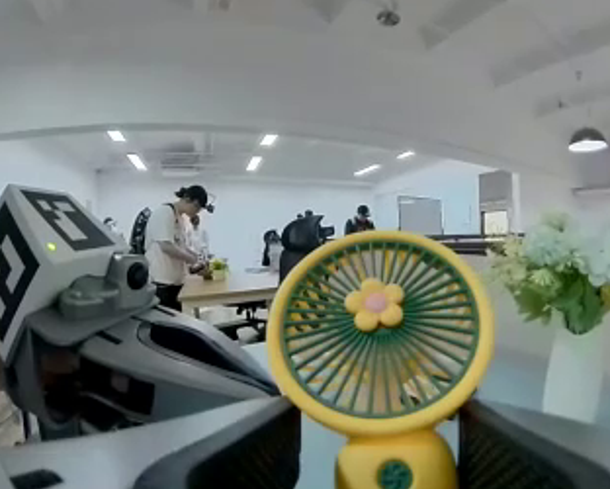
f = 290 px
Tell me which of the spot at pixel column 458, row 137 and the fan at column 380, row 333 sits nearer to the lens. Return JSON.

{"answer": "fan at column 380, row 333"}

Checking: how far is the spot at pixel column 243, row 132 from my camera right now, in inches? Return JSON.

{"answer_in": 115.9}

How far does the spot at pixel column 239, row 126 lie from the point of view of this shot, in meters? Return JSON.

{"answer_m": 2.830}

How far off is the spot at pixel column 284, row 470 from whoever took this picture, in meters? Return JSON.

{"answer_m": 0.095}

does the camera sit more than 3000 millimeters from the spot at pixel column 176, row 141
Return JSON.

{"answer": true}

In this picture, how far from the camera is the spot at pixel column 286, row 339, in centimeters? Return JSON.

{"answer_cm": 10.9}

